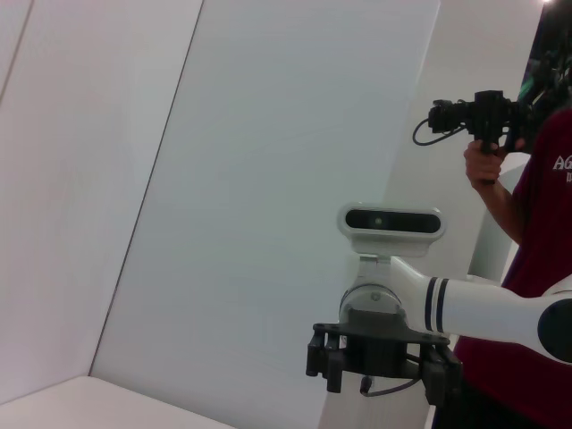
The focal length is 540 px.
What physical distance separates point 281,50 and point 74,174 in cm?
41.7

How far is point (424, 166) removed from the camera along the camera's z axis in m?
1.986

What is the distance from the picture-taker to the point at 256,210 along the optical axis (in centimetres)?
89.8

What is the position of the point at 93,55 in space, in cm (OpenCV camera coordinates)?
(-22.8, -19.8, 67.3)

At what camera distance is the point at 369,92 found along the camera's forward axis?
0.901 meters

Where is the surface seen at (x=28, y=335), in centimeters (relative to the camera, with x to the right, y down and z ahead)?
(-32.0, 15.1, 69.9)

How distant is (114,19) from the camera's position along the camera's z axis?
2.298 ft

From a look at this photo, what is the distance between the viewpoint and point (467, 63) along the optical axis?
2004 mm

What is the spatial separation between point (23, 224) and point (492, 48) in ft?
6.061

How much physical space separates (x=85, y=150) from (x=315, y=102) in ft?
1.262

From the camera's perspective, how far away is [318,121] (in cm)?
90.4

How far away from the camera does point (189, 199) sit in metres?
0.910

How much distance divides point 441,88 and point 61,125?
165.1cm

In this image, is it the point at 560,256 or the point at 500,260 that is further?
the point at 500,260

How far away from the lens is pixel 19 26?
53.2 centimetres

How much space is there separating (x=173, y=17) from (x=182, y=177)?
25.3 cm

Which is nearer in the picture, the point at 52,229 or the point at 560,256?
the point at 52,229

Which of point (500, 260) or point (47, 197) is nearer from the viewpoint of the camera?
point (47, 197)

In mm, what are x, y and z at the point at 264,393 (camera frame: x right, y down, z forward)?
(-24, 284, 879)

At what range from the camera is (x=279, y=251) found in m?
0.888

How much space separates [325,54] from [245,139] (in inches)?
7.72

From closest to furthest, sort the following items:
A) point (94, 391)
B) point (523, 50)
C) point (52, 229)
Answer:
1. point (52, 229)
2. point (94, 391)
3. point (523, 50)

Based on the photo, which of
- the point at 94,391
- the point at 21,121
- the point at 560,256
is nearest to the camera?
the point at 21,121
